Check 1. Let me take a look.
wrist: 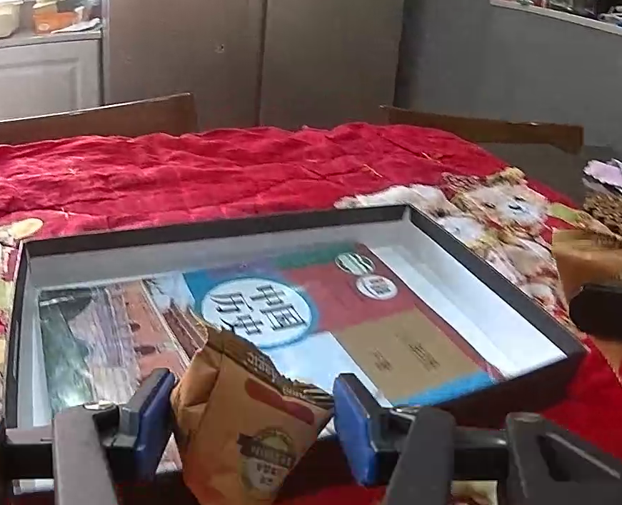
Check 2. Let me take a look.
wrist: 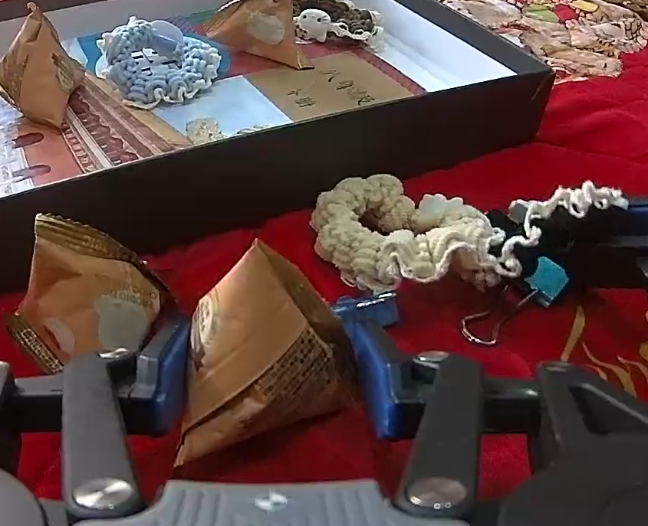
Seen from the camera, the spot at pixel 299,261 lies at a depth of 212 millimetres.
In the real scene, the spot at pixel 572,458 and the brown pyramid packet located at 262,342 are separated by 81 millimetres, point to point.
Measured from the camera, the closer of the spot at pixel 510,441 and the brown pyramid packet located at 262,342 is the brown pyramid packet located at 262,342.
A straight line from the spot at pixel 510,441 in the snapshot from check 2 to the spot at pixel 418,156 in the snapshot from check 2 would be 135 millimetres long.
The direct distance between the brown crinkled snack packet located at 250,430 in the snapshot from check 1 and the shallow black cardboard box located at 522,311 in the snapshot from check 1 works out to 276 millimetres.
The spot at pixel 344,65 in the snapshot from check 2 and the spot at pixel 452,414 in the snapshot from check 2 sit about 269 millimetres from each other.
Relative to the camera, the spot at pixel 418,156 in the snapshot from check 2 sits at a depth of 247 millimetres.
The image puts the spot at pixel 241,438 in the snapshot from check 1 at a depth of 126 millimetres.
